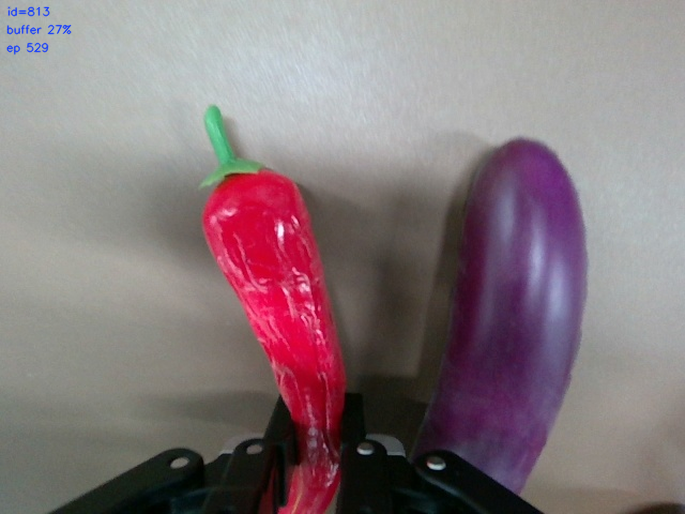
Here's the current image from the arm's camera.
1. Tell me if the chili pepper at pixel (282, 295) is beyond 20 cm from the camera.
No
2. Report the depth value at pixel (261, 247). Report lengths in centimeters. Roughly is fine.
11
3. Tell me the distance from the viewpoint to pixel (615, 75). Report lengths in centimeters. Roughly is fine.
13
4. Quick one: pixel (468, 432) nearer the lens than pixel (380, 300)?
Yes
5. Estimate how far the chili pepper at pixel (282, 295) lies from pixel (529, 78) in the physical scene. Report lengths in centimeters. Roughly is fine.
10
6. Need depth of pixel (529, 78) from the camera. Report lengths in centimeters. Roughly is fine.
13
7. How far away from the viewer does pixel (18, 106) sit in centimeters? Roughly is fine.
12
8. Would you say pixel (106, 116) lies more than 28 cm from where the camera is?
No
